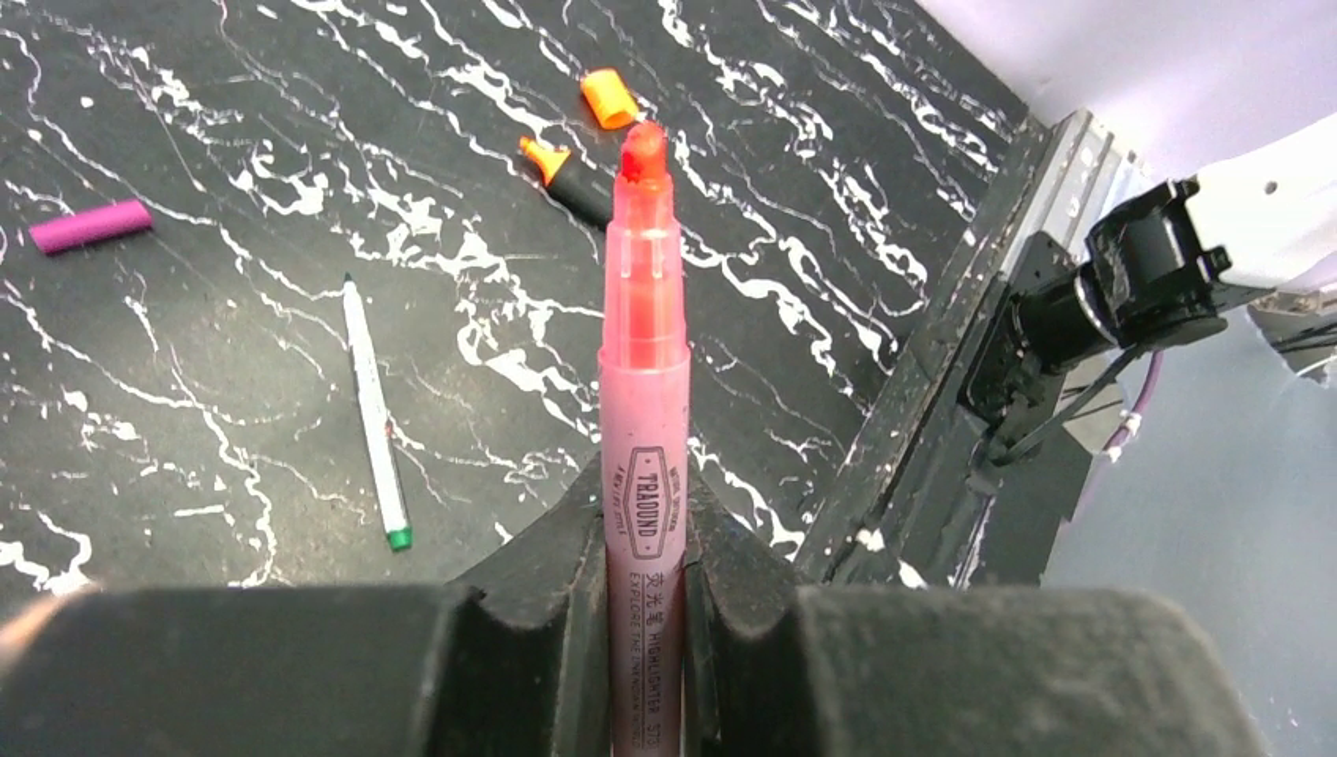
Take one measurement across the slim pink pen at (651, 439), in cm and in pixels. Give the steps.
Actual size ≈ 1.1 cm
Endpoints: (601, 439), (686, 439)
Apparent size = 686 - 601 = 85 px
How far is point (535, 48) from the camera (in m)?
0.43
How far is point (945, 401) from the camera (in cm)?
46.2
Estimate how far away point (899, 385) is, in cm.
45.1
